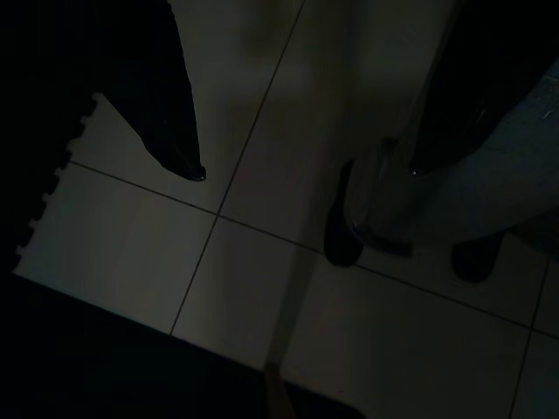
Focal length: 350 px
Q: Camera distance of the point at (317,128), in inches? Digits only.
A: 26.1
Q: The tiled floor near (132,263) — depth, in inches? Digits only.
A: 26.0
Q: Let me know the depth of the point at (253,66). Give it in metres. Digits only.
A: 0.688
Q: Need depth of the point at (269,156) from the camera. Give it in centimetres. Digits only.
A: 66.4
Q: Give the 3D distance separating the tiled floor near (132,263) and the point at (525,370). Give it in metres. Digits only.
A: 0.721
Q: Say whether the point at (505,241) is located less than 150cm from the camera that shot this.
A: yes
